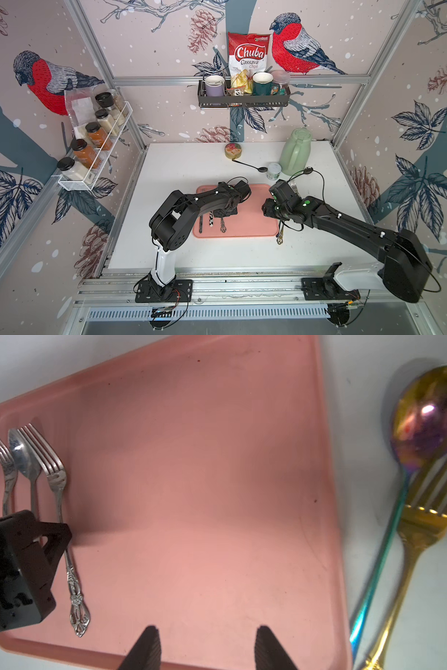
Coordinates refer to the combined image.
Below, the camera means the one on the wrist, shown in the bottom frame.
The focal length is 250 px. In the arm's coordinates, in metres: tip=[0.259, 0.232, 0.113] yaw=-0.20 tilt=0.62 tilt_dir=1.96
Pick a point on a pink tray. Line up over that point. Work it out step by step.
Pink tray: at (196, 464)
Where the gripper would land: (255, 575)
Offset right in the image ≈ -0.050 m
Offset up in the image ≈ 0.084 m
Image right, in the arm's axes = (cos(yaw), sin(yaw)) = (cos(-0.20), sin(-0.20)) = (0.980, -0.199)
Image up, in the arm's axes = (-sin(yaw), cos(yaw)) = (0.199, 0.980)
Move = offset right * image right + offset up * image up = -0.050 * (0.980, -0.199) + 0.084 * (0.199, 0.980) = (-0.032, 0.092) m
New position = tip + move = (0.259, 0.232) + (-0.032, 0.092) = (0.227, 0.324) m
Distance to move = sqrt((-0.032)^2 + 0.092^2) = 0.097 m
Lined up to begin with (within 0.02 m)? 0.097 >= 0.02, so no
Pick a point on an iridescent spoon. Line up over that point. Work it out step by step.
Iridescent spoon: at (439, 407)
Where the gripper would land: (255, 575)
Offset right in the image ≈ 0.107 m
Offset up in the image ≈ 0.103 m
Image right, in the arm's axes = (cos(yaw), sin(yaw)) = (cos(-0.20), sin(-0.20)) = (0.980, -0.199)
Image up, in the arm's axes = (-sin(yaw), cos(yaw)) = (0.199, 0.980)
Move = offset right * image right + offset up * image up = 0.107 * (0.980, -0.199) + 0.103 * (0.199, 0.980) = (0.125, 0.080) m
New position = tip + move = (0.259, 0.232) + (0.125, 0.080) = (0.384, 0.312) m
Distance to move = sqrt(0.125^2 + 0.080^2) = 0.148 m
Lined up to begin with (within 0.02 m)? 0.148 >= 0.02, so no
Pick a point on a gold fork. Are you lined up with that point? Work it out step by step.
Gold fork: at (422, 526)
Where the gripper would land: (255, 575)
Offset right in the image ≈ 0.104 m
Offset up in the image ≈ 0.039 m
Image right, in the arm's axes = (cos(yaw), sin(yaw)) = (cos(-0.20), sin(-0.20)) = (0.980, -0.199)
Image up, in the arm's axes = (-sin(yaw), cos(yaw)) = (0.199, 0.980)
Move = offset right * image right + offset up * image up = 0.104 * (0.980, -0.199) + 0.039 * (0.199, 0.980) = (0.110, 0.018) m
New position = tip + move = (0.259, 0.232) + (0.110, 0.018) = (0.369, 0.250) m
Distance to move = sqrt(0.110^2 + 0.018^2) = 0.111 m
Lined up (within 0.02 m)? 0.111 >= 0.02, so no
